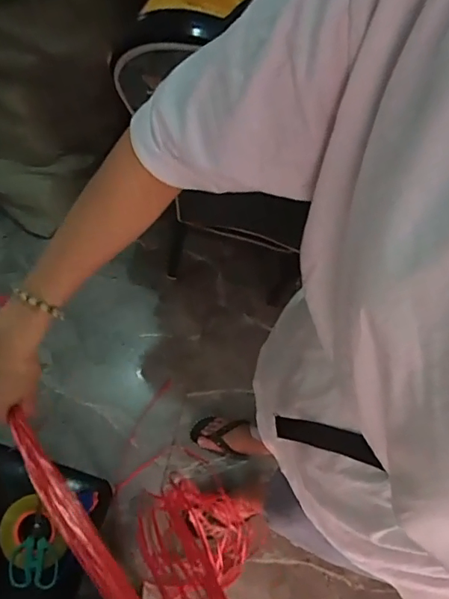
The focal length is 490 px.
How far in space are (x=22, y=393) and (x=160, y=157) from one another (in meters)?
0.265

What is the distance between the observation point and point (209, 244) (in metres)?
1.470

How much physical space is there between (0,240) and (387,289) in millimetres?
1417

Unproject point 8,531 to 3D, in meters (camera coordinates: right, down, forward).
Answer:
(-0.378, 0.407, 0.770)

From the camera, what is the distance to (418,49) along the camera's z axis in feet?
0.788

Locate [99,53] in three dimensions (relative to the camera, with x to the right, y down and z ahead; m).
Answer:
(-0.295, -0.545, 1.132)

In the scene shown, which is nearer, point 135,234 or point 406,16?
point 406,16

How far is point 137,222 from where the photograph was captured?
0.425 metres

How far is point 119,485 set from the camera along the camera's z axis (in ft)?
3.980

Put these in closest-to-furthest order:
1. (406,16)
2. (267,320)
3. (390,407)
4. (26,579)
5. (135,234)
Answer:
(406,16) → (390,407) → (135,234) → (26,579) → (267,320)

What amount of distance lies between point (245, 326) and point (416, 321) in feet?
3.814

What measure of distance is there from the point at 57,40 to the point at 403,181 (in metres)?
1.049

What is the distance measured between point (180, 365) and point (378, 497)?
3.075ft

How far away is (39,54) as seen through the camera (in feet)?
3.448

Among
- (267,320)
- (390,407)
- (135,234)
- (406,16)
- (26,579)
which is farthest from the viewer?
(267,320)

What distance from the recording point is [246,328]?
4.634 feet

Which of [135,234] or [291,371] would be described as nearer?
[135,234]

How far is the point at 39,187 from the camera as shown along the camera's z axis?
1.369m

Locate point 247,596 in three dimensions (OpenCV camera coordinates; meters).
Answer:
(0.049, 0.751, 1.164)

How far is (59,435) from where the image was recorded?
1229 mm

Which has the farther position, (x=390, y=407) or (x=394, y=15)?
(x=390, y=407)

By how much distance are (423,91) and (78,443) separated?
1205mm

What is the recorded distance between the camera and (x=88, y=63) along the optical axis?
3.732 ft
